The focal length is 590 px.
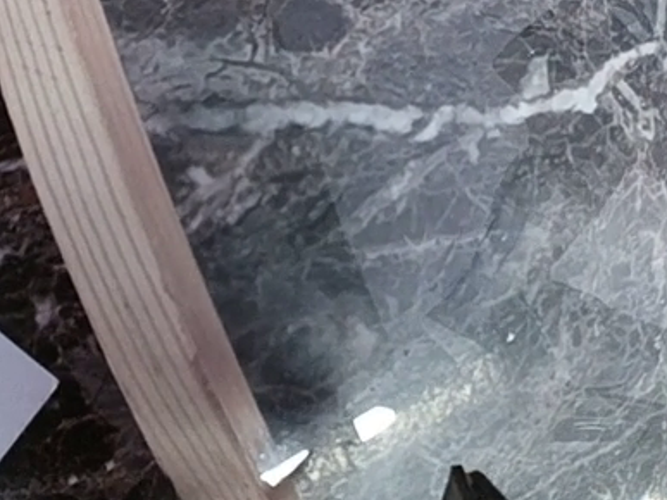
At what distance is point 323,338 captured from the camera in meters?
0.122

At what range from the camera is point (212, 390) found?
9.8cm

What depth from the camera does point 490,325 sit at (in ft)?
0.445

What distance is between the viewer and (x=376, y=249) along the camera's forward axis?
4.88 inches

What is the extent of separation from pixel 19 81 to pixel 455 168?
0.298 ft

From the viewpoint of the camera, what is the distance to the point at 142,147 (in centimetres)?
10.3

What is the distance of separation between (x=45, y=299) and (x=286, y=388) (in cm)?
5.1

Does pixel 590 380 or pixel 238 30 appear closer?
pixel 238 30

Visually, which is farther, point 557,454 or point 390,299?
point 557,454

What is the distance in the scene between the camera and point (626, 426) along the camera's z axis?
0.516ft

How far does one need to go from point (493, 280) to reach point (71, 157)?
0.310 feet

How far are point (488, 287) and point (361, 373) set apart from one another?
0.118 feet

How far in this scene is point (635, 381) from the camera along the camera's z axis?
0.514ft

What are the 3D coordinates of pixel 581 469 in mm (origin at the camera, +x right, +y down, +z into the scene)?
(71, 64, 152)

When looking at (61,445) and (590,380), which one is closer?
(61,445)

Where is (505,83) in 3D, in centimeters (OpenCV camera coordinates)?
(4.1, -3.8, 13.2)

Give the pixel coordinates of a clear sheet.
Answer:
(590, 276)

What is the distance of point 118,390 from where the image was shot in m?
0.109
